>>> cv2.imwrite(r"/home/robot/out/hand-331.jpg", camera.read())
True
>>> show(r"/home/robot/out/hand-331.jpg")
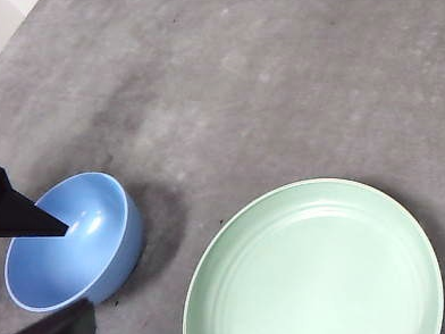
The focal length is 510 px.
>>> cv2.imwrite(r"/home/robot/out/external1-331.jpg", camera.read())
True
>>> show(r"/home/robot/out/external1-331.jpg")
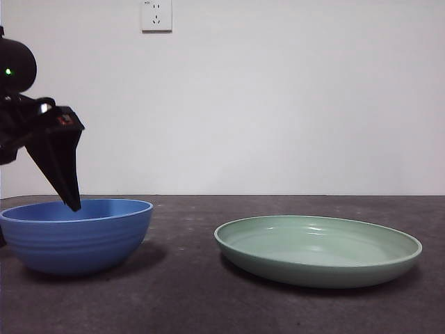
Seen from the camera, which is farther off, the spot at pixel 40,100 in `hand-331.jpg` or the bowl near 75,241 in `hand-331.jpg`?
spot at pixel 40,100 in `hand-331.jpg`
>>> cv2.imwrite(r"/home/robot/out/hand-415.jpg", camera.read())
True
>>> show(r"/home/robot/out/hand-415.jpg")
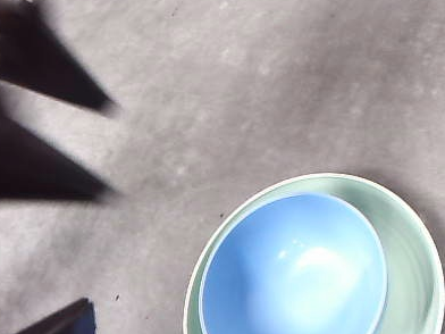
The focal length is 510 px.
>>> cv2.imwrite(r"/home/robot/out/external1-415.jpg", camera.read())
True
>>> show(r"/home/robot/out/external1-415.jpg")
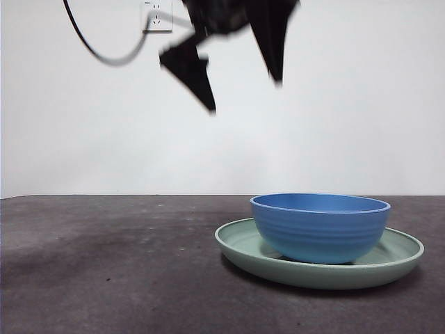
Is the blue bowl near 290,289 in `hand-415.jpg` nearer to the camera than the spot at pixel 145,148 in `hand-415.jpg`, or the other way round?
blue bowl near 290,289 in `hand-415.jpg`
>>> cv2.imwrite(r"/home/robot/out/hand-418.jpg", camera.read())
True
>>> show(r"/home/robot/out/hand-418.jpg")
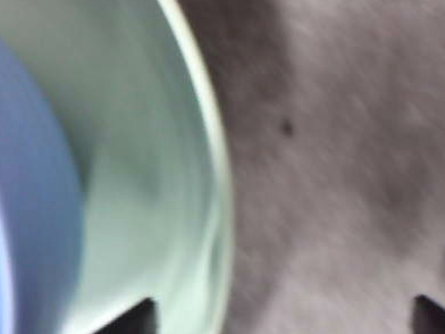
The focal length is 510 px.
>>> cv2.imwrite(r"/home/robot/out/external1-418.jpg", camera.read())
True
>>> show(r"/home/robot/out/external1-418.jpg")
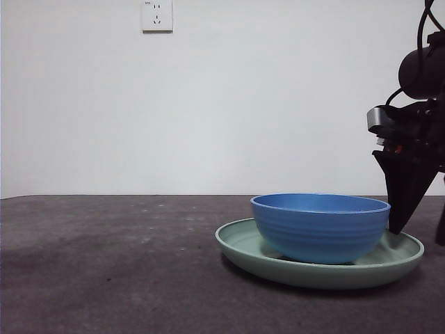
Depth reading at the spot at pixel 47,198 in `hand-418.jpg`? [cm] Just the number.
11.5
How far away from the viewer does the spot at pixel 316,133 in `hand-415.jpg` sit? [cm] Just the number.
46.2
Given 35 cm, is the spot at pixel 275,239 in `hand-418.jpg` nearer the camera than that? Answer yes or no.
yes
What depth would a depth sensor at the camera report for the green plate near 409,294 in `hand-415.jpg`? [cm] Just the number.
34.6
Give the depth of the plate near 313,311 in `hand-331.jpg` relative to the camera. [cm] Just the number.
37.4
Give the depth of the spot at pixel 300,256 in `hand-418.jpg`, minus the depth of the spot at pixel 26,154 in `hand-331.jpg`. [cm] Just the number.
-53.7
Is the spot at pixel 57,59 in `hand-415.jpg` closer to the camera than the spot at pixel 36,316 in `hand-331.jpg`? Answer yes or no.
yes
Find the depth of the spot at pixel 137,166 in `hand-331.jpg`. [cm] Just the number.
56.6
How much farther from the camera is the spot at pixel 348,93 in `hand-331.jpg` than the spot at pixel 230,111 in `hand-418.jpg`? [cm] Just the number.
33.2
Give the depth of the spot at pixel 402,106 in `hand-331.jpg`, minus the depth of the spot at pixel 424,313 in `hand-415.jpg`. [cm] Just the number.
10.5
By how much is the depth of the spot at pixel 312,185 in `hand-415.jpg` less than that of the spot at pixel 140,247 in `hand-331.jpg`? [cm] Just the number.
6.4
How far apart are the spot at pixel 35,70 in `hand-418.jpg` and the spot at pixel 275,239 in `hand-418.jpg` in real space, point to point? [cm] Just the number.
8.5
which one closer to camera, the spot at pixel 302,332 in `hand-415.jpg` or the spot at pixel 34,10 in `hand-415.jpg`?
spot at pixel 34,10 in `hand-415.jpg`
